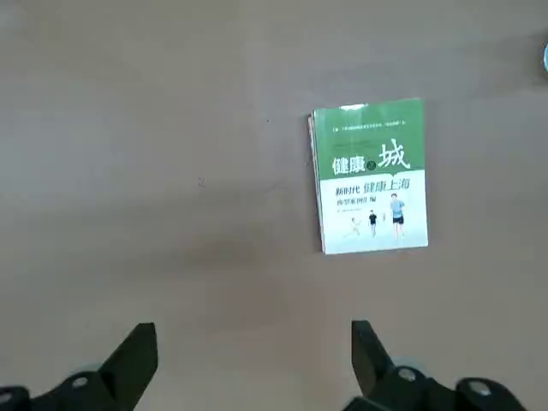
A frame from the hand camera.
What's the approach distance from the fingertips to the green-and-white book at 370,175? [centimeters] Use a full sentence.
In the gripper's forward direction, the gap from the tips to the green-and-white book at 370,175 measures 39.2 centimeters.
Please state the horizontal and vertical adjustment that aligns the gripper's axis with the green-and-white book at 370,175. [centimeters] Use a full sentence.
The alignment correction needed for the green-and-white book at 370,175 in the end effector's frame is 16.1 centimeters to the right and 6.0 centimeters up.
